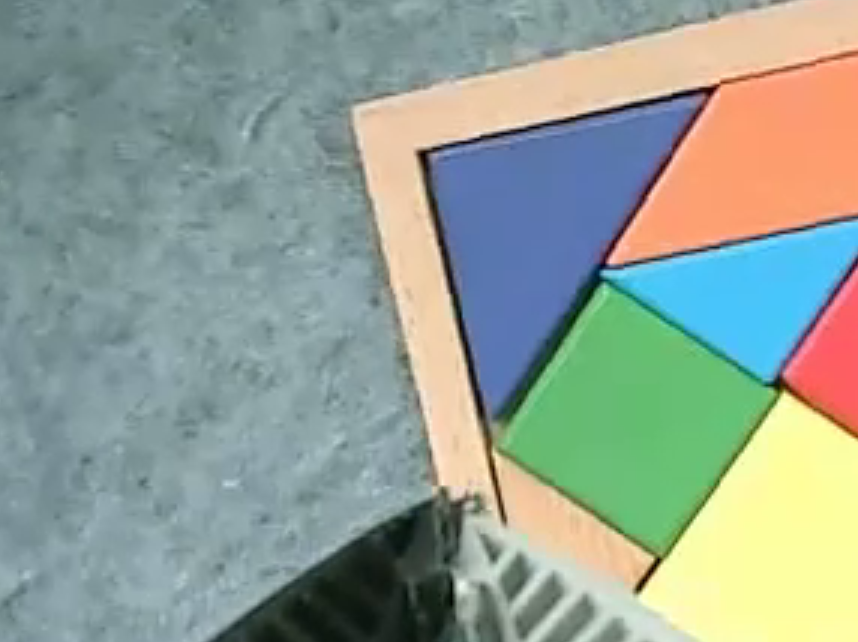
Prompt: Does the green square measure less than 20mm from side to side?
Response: No.

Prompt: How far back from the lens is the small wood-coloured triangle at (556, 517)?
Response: 237mm.

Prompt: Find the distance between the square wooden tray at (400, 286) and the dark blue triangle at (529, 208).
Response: 26mm.

